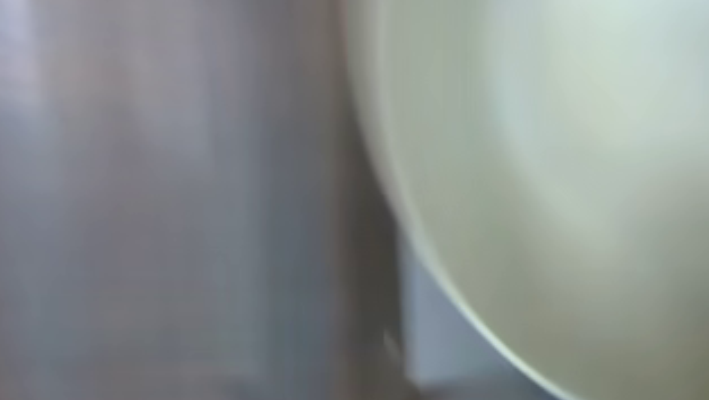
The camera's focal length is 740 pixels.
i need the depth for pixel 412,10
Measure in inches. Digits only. 8.0
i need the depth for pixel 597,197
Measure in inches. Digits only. 7.6
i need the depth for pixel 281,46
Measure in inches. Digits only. 8.8
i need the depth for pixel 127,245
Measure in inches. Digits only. 9.6
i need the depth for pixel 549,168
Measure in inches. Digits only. 7.7
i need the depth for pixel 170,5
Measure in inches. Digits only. 9.0
